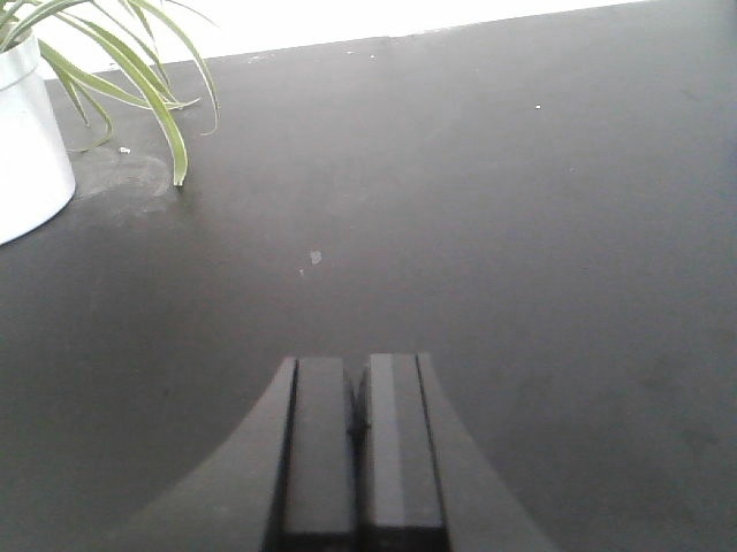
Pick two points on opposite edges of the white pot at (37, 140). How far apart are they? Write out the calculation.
True span ~ 13.8 cm
Edges: (37, 44), (37, 225)
Span in the image = 225 - 44 = 181 px
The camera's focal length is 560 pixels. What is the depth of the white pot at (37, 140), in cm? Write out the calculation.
Distance from the camera = focal length * true span / span in the image = 560 * 13.8 / 181 = 42.7 cm
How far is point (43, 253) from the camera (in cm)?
42.3
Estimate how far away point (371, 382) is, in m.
0.106
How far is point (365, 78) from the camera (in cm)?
63.7
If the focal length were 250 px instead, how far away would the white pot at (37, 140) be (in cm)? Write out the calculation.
Distance from the camera = focal length * true span / span in the image = 250 * 13.8 / 181 = 19.1 cm
